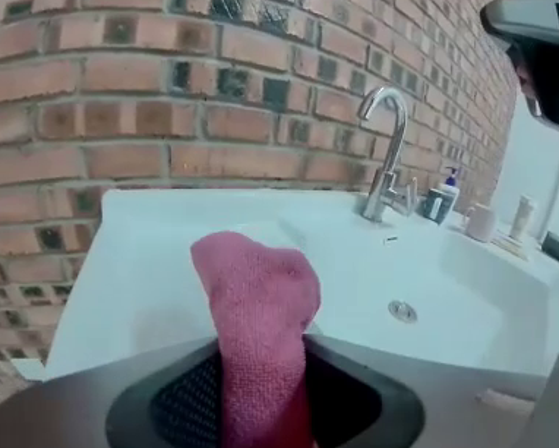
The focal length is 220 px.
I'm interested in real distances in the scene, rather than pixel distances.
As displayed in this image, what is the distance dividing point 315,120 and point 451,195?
0.48 metres

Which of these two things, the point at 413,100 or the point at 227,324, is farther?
the point at 413,100

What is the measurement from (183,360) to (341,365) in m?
0.06

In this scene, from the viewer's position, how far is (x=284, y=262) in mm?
103

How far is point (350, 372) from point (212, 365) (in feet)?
0.18

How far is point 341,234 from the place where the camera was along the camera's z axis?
390 millimetres

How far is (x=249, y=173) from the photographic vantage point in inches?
14.89

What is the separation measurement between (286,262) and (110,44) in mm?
355

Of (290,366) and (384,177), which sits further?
(384,177)

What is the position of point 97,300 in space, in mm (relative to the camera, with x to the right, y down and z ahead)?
(-167, 71, 158)

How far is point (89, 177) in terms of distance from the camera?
0.836ft

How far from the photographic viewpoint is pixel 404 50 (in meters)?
0.42

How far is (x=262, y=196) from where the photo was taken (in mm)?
381

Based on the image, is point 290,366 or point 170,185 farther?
point 170,185

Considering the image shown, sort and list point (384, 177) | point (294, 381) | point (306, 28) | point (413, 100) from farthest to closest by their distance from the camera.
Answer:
point (413, 100)
point (384, 177)
point (306, 28)
point (294, 381)

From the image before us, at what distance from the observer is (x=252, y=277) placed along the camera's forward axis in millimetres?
95

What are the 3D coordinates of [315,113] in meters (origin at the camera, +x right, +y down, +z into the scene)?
(0.069, -0.205, 0.389)

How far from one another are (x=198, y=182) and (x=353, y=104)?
34.2 centimetres

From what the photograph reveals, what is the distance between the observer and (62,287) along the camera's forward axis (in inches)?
11.32

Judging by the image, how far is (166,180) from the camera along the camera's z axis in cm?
31.5

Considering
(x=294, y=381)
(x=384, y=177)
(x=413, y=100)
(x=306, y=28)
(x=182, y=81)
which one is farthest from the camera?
(x=413, y=100)

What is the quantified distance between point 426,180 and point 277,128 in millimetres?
568

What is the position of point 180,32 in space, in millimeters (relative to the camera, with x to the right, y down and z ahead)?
(-130, -270, 235)
